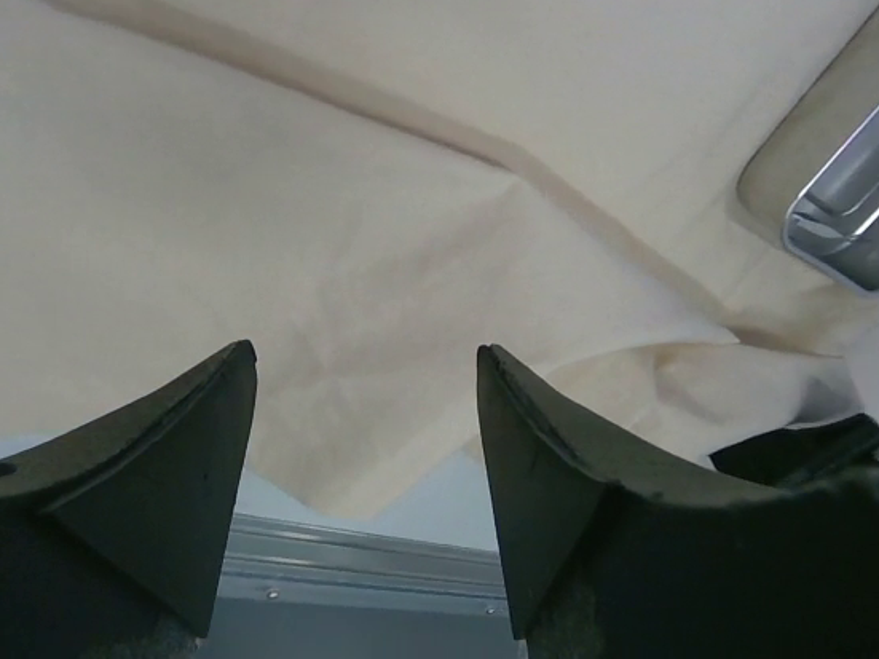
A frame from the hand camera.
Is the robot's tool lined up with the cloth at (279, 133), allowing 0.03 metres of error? No
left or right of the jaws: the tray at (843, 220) right
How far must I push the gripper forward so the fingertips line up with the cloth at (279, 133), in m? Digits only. 0.142
